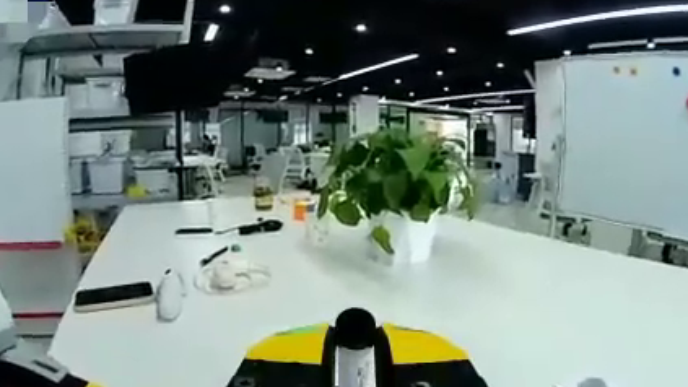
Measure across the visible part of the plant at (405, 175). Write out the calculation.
Real size ≈ 31.1 cm
Edge pixels: (329, 179), (469, 172)
Apparent size = √((469 - 329)² + (179 - 172)²) = 140 px
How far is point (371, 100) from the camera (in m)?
4.892
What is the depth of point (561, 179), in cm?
110.5
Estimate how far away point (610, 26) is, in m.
3.038
